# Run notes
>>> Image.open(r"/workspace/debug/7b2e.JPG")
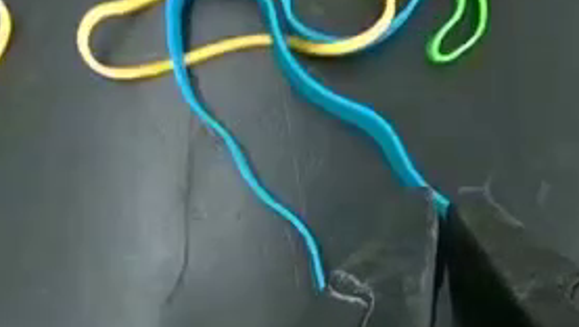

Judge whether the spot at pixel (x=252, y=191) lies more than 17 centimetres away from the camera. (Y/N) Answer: Y
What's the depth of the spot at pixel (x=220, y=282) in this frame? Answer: roughly 22.4 centimetres
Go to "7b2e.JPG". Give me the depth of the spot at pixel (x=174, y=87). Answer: roughly 23.2 centimetres
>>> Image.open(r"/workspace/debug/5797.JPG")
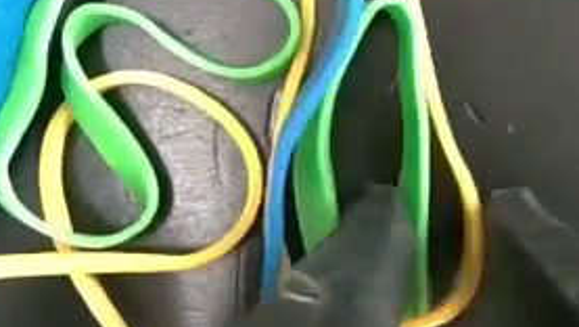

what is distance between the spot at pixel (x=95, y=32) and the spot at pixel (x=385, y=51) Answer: roughly 4.3 centimetres
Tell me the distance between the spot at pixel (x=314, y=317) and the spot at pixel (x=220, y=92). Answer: roughly 4.6 centimetres
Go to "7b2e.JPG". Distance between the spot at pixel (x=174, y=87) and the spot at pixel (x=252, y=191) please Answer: roughly 4.3 centimetres
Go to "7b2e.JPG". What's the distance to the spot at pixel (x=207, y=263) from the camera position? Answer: roughly 22.5 centimetres
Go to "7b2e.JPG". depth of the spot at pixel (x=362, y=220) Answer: roughly 22.4 centimetres
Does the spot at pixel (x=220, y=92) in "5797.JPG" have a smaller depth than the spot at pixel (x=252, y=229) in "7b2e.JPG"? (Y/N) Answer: Y
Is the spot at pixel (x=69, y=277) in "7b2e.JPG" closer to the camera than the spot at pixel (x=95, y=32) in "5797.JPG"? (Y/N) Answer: N
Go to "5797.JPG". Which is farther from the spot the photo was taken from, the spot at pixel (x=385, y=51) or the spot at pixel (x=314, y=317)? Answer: the spot at pixel (x=385, y=51)
